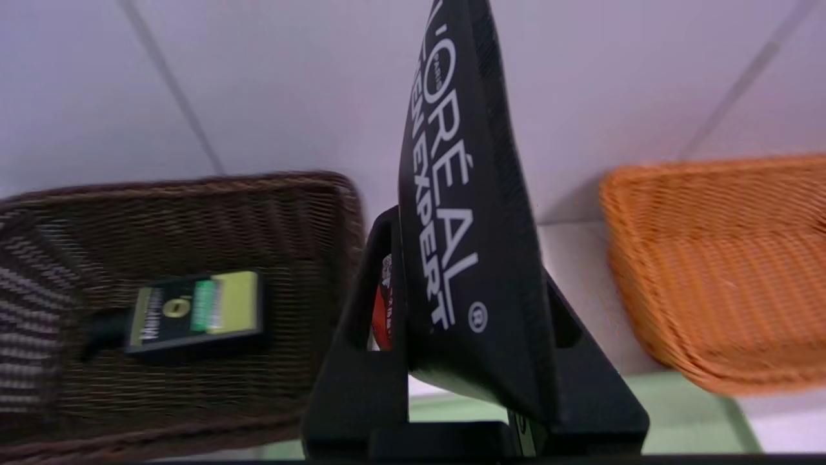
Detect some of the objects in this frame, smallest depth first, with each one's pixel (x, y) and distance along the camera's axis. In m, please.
1. light green tray: [685, 418], 0.337 m
2. dark brown wicker basket: [66, 256], 0.360 m
3. orange wicker basket: [719, 268], 0.411 m

